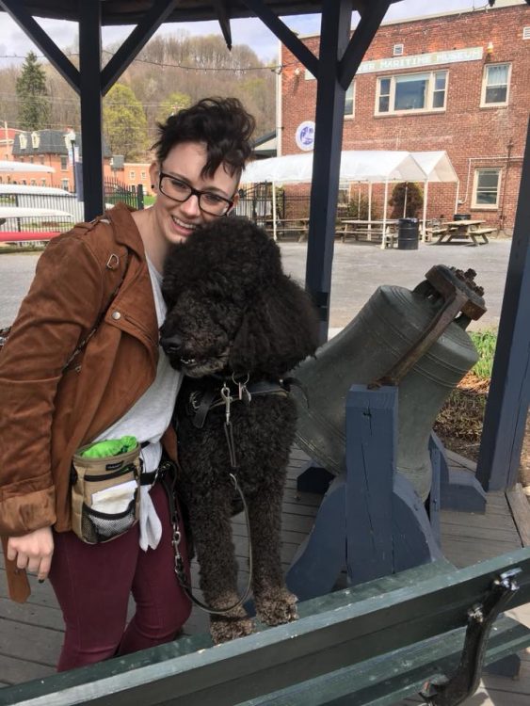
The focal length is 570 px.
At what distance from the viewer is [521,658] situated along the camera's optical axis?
2184mm

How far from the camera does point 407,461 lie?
2.23 m

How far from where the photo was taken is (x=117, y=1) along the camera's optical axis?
14.1 feet

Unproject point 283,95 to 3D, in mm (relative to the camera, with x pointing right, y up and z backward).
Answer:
(825, 11283, -25078)

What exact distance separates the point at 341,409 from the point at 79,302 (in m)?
1.26

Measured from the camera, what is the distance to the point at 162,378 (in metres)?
1.46

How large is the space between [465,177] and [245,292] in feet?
79.6

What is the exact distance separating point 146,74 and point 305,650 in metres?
64.2

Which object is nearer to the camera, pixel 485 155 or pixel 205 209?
pixel 205 209

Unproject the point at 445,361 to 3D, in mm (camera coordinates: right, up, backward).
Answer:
(671, -30, -2123)

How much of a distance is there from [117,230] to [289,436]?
68 cm

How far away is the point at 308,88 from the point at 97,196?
22.6 metres

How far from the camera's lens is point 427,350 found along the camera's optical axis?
2.10 metres

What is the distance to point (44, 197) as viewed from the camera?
29844 millimetres

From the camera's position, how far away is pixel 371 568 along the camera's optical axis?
2053mm

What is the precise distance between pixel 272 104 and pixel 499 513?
43.2 meters

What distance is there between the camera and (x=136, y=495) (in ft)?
4.50

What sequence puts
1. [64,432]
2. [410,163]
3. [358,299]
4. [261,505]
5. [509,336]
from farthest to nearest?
[410,163] → [358,299] → [509,336] → [261,505] → [64,432]

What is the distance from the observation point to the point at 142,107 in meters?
60.3

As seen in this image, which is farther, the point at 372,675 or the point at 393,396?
the point at 393,396

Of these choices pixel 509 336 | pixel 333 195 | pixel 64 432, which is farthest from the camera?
pixel 333 195

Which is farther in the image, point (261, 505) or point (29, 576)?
point (29, 576)

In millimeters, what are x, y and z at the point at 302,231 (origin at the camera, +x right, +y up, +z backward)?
(1446, 4680, -21969)
